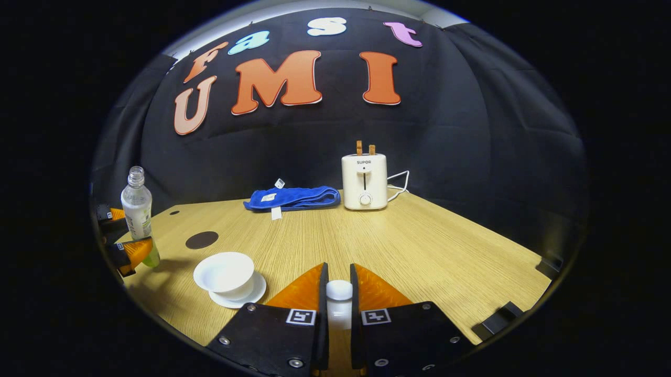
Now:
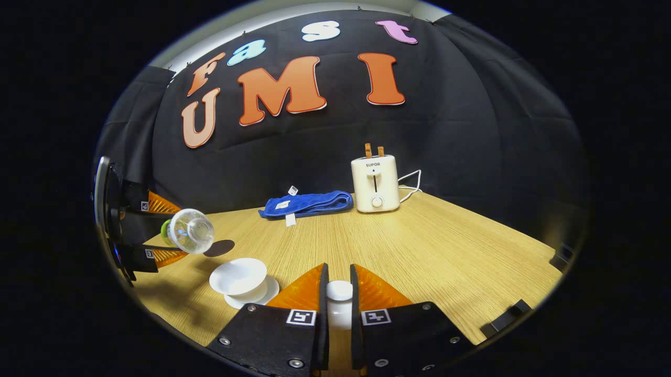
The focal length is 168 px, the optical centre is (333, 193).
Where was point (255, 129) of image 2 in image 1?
[246, 119]
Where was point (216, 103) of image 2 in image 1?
[211, 91]
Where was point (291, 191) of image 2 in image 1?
[278, 184]
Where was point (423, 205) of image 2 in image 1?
[410, 206]
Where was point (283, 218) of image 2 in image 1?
[268, 211]
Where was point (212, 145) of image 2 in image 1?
[201, 133]
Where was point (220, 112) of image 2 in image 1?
[214, 100]
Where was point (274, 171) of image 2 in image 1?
[262, 163]
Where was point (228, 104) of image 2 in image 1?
[222, 92]
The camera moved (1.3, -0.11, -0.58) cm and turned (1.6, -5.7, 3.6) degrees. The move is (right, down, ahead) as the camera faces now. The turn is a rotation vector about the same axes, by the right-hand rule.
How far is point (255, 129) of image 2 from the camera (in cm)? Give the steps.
Same point in image 1: (246, 119)
Lens distortion: too large to triangulate
Depth ≈ 60.3 cm
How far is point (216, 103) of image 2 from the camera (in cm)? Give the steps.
Same point in image 1: (211, 91)
Lens distortion: too large to triangulate
Depth ≈ 54.5 cm
